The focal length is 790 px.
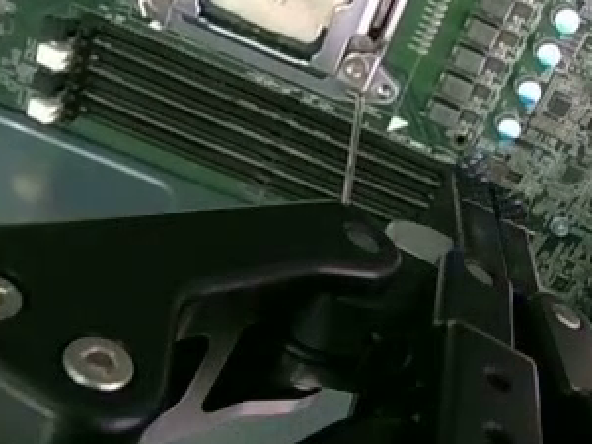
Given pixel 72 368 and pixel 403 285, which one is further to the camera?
pixel 403 285

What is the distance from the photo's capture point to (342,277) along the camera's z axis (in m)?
0.105

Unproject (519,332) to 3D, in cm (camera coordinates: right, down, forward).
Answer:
(3.4, 1.7, 11.7)

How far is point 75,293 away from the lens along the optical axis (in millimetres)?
83

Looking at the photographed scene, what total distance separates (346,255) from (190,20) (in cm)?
18.6

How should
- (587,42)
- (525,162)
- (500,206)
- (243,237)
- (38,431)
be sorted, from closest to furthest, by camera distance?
(38,431), (243,237), (500,206), (587,42), (525,162)

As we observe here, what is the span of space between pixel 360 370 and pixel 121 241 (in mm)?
38

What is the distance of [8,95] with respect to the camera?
1.002ft

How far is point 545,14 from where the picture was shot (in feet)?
0.834

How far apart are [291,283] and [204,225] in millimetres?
13

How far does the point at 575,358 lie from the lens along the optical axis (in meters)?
0.107

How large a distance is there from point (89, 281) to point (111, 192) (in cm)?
20.8

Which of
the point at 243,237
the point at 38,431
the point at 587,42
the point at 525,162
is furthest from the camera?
the point at 525,162

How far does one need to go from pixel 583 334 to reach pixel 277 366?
1.86 inches

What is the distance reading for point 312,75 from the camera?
27.8 cm

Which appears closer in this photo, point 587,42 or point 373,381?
point 373,381

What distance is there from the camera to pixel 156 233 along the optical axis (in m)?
0.097

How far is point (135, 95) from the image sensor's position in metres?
0.293

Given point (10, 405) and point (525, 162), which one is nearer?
point (10, 405)

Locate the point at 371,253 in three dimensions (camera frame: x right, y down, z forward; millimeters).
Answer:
(11, 5, 111)

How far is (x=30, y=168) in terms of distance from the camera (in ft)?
0.934

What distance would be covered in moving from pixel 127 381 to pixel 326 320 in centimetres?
3.7

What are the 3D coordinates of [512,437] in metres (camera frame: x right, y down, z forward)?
(0.023, 0.023, 0.080)
